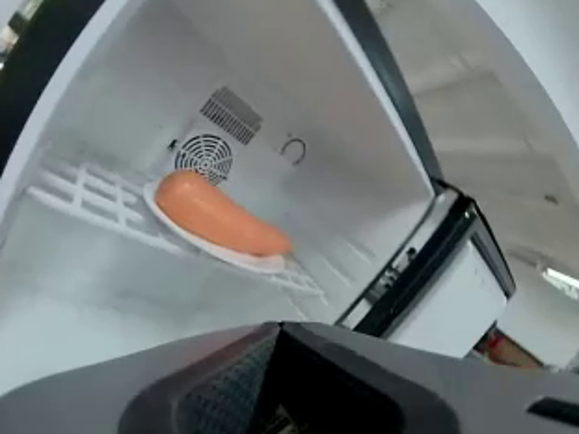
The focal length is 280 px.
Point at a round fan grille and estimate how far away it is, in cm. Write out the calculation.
Position in the image: (207, 155)
Edge pixels: (181, 146), (229, 165)
Size in the image = sqrt((229 - 181)^2 + (165 - 146)^2) = 52 px
Actual size: about 7.2 cm
Distance = focal length * actual size / size in the image = 280 * 7.2 / 52 = 38.8 cm
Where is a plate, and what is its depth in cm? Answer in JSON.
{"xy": [257, 263], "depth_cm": 28.1}
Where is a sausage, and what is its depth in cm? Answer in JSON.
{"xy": [190, 202], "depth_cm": 22.8}
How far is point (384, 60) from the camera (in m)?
0.186
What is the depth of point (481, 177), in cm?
374.3
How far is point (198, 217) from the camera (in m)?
0.233
